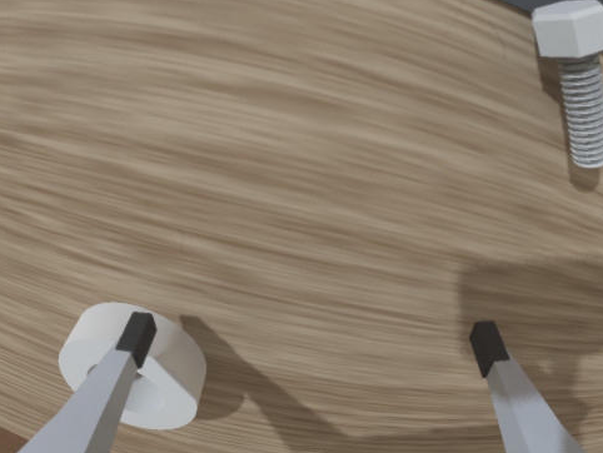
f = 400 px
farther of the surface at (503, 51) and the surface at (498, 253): The surface at (498, 253).
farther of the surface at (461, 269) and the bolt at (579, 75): The surface at (461, 269).
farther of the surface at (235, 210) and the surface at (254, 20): The surface at (235, 210).
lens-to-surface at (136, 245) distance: 12.3cm.
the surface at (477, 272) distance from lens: 12.4cm.
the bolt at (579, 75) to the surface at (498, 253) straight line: 6.3cm.
